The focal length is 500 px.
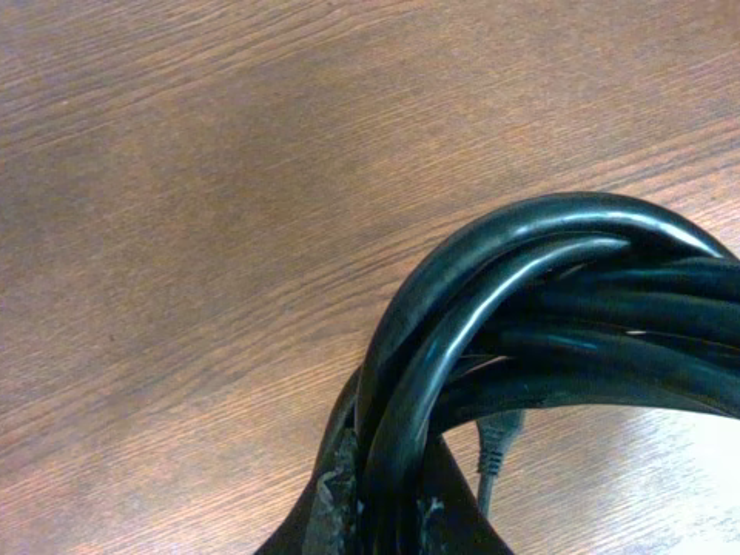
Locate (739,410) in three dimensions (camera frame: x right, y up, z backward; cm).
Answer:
(5.4, -1.9, -6.9)

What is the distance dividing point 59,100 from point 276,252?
0.160 m

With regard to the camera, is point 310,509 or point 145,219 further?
point 145,219

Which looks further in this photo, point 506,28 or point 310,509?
point 506,28

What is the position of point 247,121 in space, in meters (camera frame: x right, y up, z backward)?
(-0.073, 0.093, -0.303)

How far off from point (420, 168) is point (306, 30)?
0.364ft

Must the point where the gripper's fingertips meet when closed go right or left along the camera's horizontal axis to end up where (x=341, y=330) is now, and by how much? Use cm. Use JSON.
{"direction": "left", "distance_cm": 2.1}

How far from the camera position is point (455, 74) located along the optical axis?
0.991ft

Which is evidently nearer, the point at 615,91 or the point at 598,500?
the point at 598,500

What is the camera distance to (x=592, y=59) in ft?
0.985

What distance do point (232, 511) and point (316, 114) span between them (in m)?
0.233

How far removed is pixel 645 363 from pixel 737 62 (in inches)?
12.80

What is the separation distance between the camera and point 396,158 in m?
0.298

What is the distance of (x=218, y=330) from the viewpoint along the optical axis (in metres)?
0.293

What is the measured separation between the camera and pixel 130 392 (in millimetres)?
291

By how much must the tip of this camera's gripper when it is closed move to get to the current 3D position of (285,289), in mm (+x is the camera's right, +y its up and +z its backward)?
(-53, 27, -199)

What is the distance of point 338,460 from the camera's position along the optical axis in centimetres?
7.7

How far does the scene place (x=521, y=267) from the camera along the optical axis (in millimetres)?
85

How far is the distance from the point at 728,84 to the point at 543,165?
13.0cm

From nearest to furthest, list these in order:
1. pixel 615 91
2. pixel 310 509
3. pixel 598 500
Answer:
pixel 310 509 → pixel 598 500 → pixel 615 91

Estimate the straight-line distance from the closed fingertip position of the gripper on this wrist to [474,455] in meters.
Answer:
0.201

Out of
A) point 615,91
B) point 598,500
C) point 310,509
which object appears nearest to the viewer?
point 310,509

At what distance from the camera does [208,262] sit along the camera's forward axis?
0.973 feet

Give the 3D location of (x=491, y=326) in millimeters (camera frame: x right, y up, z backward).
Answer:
(22, -9, -92)

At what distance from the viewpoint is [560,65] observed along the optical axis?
300mm

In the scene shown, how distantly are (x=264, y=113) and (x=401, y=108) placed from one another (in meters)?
0.082

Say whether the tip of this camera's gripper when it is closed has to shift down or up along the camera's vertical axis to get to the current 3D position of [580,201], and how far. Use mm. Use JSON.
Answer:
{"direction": "up", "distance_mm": 47}
